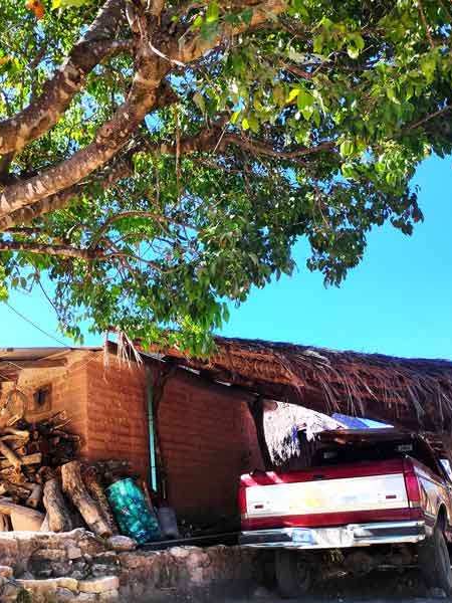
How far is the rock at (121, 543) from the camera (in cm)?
732.4
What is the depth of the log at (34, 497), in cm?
940.6
